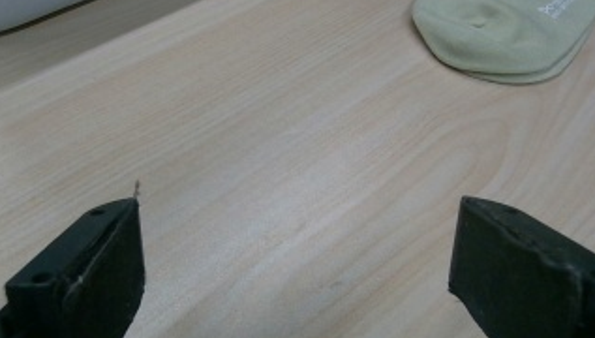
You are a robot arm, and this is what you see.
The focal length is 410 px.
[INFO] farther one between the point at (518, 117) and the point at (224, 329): The point at (518, 117).
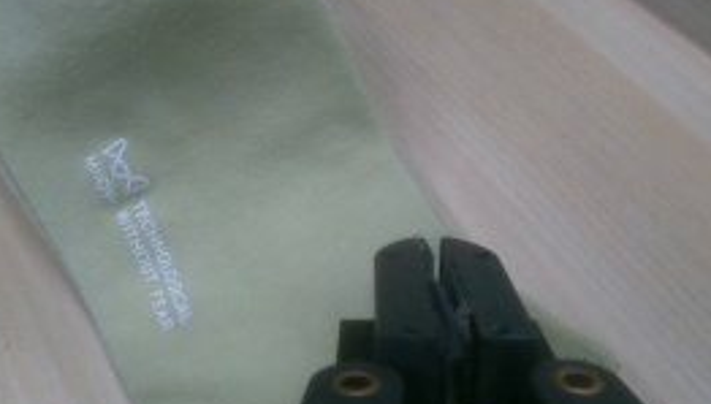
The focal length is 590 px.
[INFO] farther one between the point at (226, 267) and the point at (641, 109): The point at (641, 109).
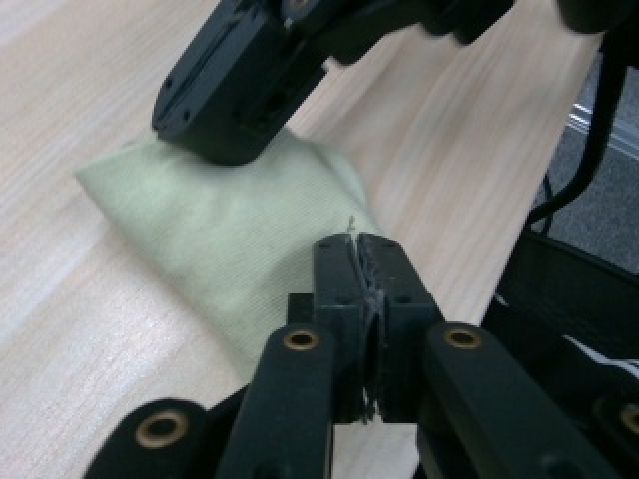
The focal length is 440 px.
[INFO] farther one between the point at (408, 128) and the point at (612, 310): The point at (612, 310).
